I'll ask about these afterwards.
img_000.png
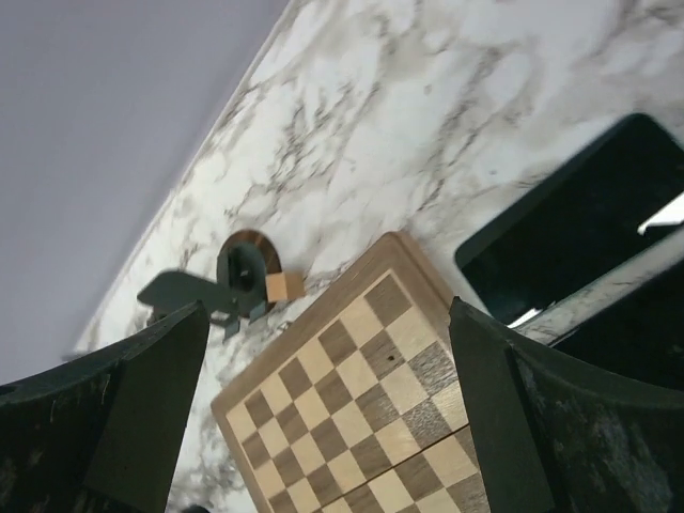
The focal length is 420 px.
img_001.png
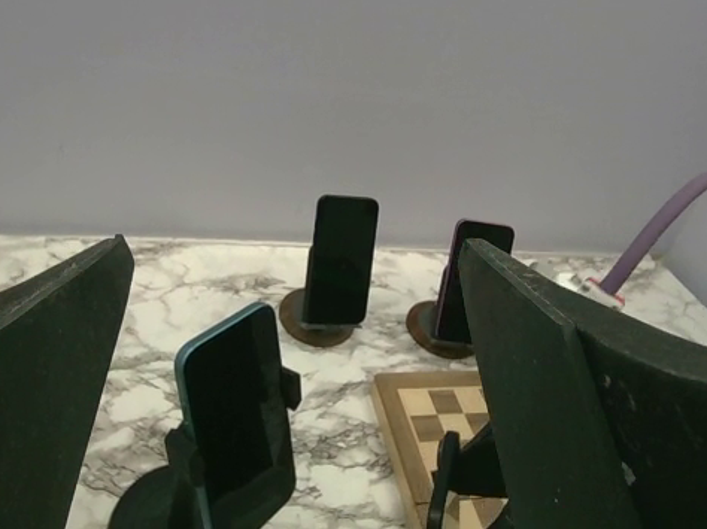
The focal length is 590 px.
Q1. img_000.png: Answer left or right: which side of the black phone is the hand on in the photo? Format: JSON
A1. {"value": "left"}

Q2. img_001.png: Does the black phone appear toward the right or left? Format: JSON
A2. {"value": "left"}

